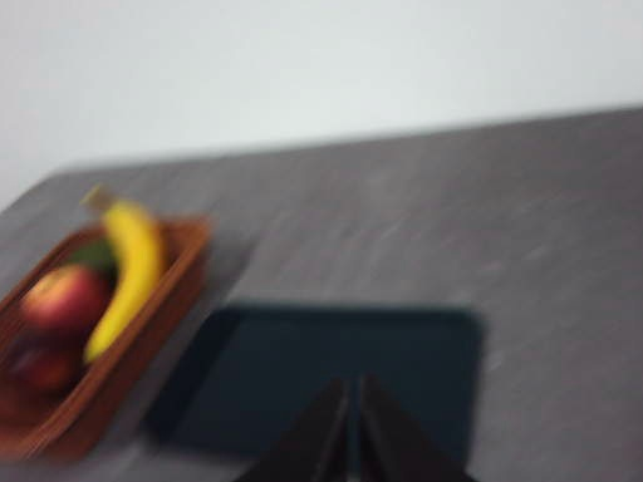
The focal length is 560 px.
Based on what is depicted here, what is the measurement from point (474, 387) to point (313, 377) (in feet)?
0.432

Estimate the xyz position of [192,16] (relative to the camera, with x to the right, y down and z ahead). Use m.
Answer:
(-0.171, -0.299, 0.779)

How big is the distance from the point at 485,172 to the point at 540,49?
0.530ft

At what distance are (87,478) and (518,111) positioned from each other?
0.614m

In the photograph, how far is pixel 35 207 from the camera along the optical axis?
940mm

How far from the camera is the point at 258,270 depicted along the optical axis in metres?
0.616

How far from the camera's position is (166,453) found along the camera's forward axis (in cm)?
45.0

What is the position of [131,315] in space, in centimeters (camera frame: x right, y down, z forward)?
(-17.5, 6.9, 53.3)

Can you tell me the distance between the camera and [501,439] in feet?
1.229

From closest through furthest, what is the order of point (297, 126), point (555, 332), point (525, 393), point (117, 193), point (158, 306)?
point (525, 393), point (555, 332), point (158, 306), point (297, 126), point (117, 193)

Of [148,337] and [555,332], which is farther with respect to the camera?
[148,337]

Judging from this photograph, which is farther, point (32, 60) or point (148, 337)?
point (32, 60)

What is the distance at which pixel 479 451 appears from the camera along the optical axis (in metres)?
0.373

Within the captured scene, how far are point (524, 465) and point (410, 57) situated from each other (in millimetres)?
519

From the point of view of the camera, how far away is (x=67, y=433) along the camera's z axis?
0.439 metres

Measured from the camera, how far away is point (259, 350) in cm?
51.0

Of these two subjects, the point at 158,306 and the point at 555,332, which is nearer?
the point at 555,332

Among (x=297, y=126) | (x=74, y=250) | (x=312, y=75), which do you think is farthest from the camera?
(x=297, y=126)

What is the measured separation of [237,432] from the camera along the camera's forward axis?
1.451ft

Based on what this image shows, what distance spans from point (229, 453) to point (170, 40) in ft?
1.968

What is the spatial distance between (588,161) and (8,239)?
0.804m

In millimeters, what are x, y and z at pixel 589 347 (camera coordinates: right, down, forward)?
(200, 79, 412)

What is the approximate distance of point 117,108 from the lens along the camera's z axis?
3.011 ft
